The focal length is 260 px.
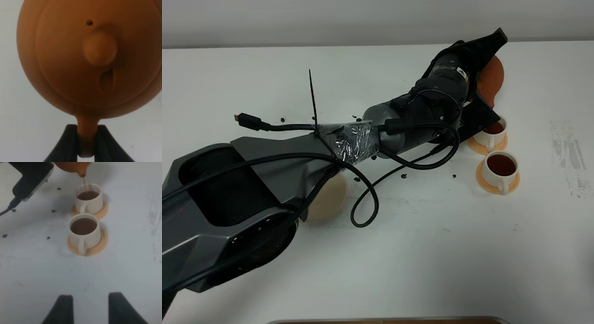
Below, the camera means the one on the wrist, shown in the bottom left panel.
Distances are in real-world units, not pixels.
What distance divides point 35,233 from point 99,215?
4.98 inches

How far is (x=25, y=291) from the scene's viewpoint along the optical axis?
1.362ft

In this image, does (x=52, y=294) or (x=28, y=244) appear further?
(x=28, y=244)

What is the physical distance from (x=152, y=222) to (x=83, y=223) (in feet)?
0.436

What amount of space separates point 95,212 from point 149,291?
7.20 inches

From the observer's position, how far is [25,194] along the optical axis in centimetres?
35.0

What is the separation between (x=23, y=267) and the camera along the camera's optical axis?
44.6 centimetres

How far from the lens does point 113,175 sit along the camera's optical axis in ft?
1.931

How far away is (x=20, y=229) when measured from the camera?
1.668 ft

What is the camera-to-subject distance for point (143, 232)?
46.7 centimetres

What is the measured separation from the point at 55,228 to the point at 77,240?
0.094 meters

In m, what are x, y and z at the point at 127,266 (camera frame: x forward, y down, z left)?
(0.425, 0.038, -0.076)

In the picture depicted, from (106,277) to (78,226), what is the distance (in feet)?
0.322

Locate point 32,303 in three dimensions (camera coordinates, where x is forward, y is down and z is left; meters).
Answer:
(0.400, 0.093, 0.074)

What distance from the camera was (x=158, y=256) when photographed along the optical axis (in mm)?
430

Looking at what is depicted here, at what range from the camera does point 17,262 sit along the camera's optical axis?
455mm

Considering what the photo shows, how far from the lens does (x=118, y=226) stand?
485 millimetres

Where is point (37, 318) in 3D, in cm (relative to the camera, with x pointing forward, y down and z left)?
(38.4, 11.0, 6.4)

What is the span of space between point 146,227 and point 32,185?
23.1 centimetres

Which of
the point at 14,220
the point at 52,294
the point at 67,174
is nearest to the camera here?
the point at 52,294

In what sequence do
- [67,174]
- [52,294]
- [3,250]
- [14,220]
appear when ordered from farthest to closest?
[67,174] → [14,220] → [3,250] → [52,294]

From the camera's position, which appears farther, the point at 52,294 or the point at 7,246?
the point at 7,246

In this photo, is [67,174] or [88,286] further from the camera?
[67,174]
